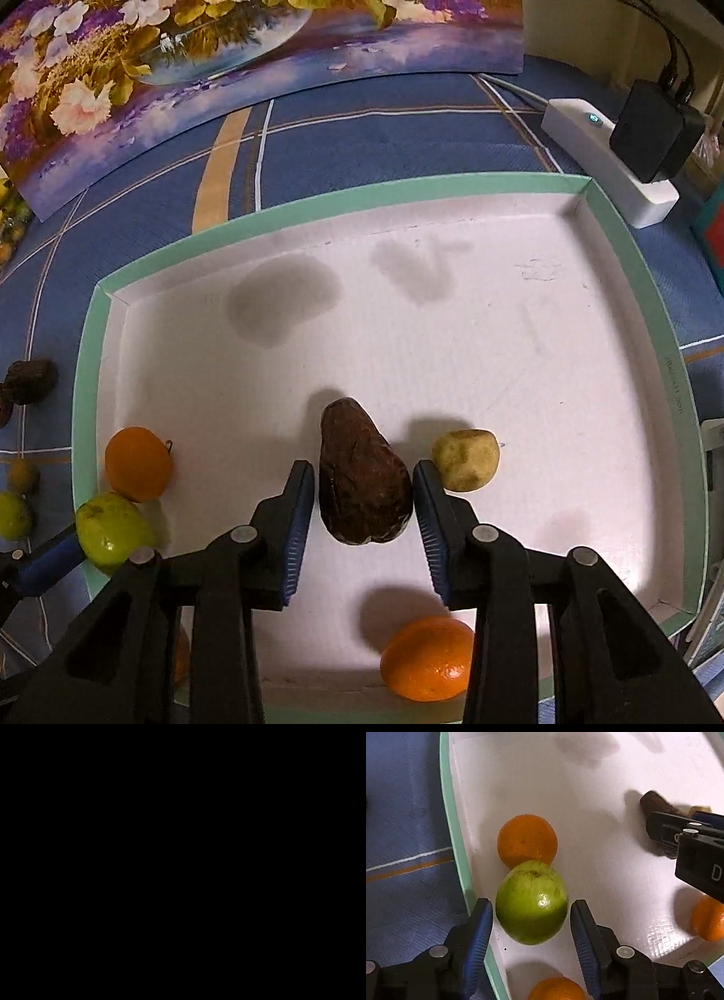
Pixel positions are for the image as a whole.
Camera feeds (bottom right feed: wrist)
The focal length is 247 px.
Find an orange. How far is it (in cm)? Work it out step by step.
Pixel: (527, 840)
Edge pixels: (496, 844), (556, 837)
Span in the image = √((556 - 496)² + (844 - 837)²) = 60 px
Real span ≈ 3.5 cm
Depth = focal length · real span / span in the image = 247 · 3.5 / 60 = 14.4 cm
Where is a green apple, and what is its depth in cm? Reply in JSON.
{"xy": [532, 902], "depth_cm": 10.6}
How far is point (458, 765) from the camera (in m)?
0.175
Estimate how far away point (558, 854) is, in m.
0.162
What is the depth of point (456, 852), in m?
0.131
